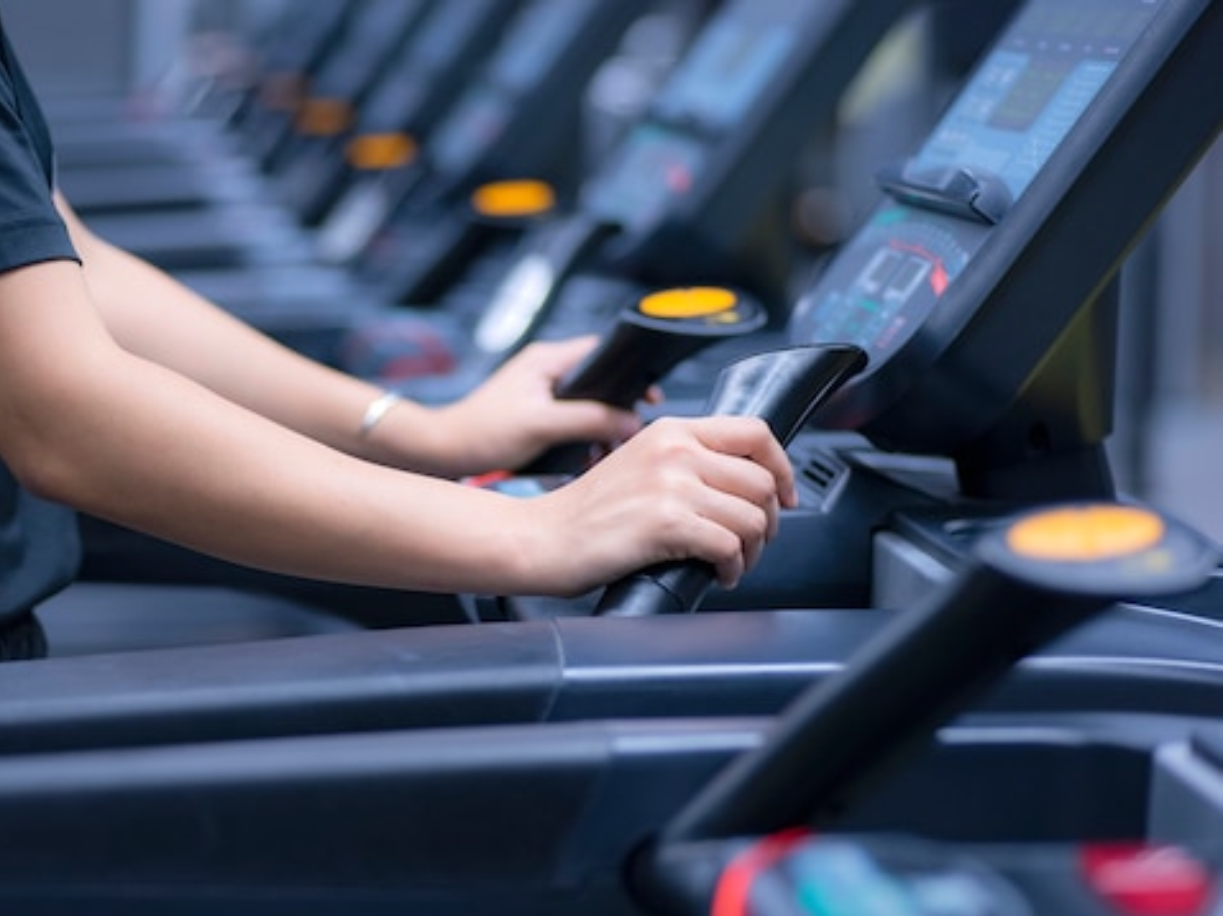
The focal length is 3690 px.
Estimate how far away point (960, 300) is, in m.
1.93
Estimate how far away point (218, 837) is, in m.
1.51
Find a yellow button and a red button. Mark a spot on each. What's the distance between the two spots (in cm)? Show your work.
Yellow button: pixel (1086, 533), depth: about 130.5 cm
Red button: pixel (1147, 881), depth: about 128.7 cm
Gap across the image: about 12.3 cm
Depth gap = 130.5 - 128.7 = 1.8 cm
Straight-line distance = sqrt(gap across the image^2 + depth gap^2) = sqrt(12.3^2 + 1.8^2) = 12.4 cm
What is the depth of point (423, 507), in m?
1.75
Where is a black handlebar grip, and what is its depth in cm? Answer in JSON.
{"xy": [942, 658], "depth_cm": 137.8}
